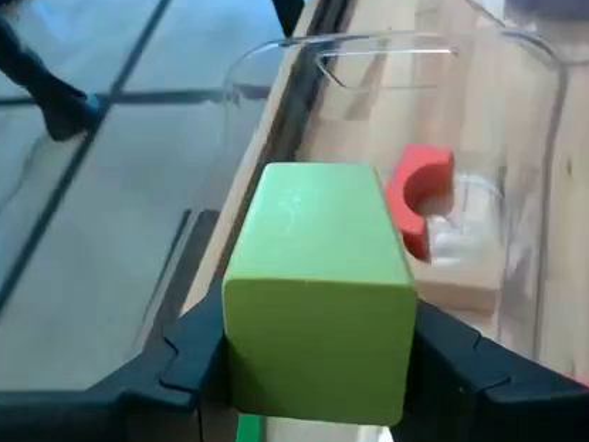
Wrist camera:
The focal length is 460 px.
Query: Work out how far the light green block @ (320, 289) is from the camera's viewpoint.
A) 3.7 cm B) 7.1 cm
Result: B
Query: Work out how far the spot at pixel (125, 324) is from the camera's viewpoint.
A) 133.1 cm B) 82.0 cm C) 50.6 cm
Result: A
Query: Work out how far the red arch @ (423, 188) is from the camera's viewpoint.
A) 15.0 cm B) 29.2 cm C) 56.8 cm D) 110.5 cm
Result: B
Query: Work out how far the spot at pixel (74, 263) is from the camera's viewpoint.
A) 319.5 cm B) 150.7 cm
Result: B
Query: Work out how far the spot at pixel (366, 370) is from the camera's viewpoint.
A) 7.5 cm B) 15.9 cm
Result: A
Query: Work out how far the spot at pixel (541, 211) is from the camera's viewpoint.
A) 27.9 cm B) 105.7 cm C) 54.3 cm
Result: A
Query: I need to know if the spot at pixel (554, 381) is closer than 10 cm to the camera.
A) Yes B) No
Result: A
